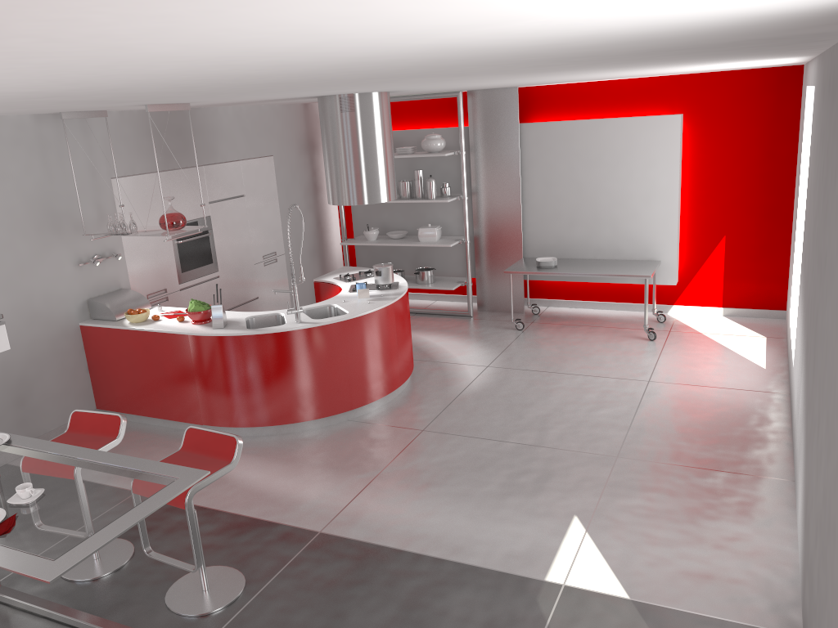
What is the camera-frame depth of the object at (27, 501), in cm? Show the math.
Opposite edges: (6, 501), (44, 493)
Actual size parallel to the image plane ≈ 15.7 cm
Size in the image = √((44 − 6)² + (501 − 493)²) = 39 px
Focal length ≈ 730 px
Depth = focal length × actual size / size in the image = 730 × 15.7 / 39 = 293.9 cm
